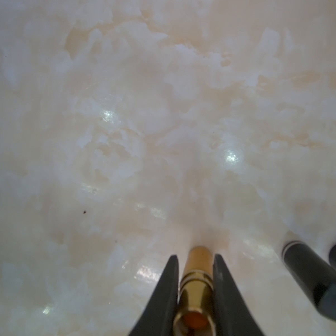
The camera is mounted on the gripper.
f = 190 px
### State the distance between the gripper fingertips and the lipstick seen at (x=196, y=284). (in cm) Round it.
1 cm

